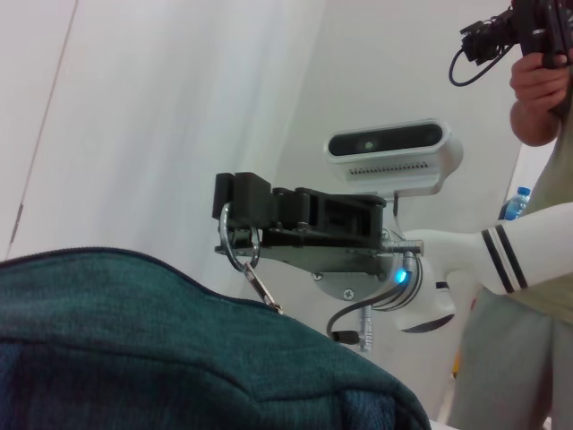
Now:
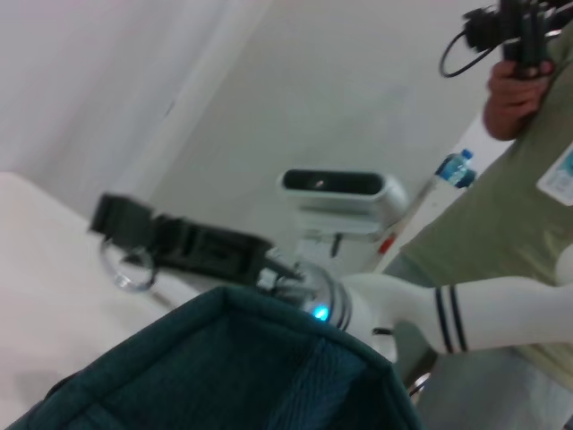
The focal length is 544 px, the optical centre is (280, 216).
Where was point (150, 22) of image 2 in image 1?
[194, 143]
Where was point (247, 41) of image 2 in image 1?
[286, 148]
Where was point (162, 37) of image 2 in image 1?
[207, 155]
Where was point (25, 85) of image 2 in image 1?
[102, 213]
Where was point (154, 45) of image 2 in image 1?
[202, 163]
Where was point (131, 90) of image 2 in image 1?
[192, 207]
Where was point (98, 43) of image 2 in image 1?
[155, 167]
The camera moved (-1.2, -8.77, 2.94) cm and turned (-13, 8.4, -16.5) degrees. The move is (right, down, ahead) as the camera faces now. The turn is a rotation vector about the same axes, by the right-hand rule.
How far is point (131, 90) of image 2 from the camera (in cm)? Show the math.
In image 1: (192, 207)
Lens distortion: small
Corrected for the turn = (192, 207) rotated by (13, -8.4, 16.5) degrees = (129, 41)
Parallax in y = 41 - 90 = -49 px
Pixels from centre = 41 - 216 = -175 px
Depth = (focal length · move down - pixels from centre · move ahead) / parallax = (544 · (-8.77) - (-175) · 2.94) / (-49) = (-4770.88 - (-514.5)) / (-49) = -4256.38 / (-49) = 86.9 cm
